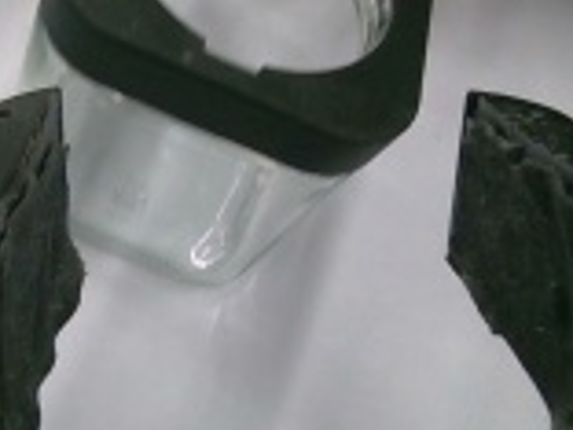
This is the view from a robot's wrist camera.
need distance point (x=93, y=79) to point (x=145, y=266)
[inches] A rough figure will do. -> It comes to 3 inches.
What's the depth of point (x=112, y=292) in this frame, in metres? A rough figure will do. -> Around 0.20 metres.
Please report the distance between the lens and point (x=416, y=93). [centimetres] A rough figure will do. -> The camera is 15 centimetres from point (x=416, y=93).
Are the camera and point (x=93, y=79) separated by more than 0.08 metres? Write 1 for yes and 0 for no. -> 1
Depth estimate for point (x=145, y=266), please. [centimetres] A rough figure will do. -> Depth: 20 centimetres.
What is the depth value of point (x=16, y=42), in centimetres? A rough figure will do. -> The depth is 22 centimetres.
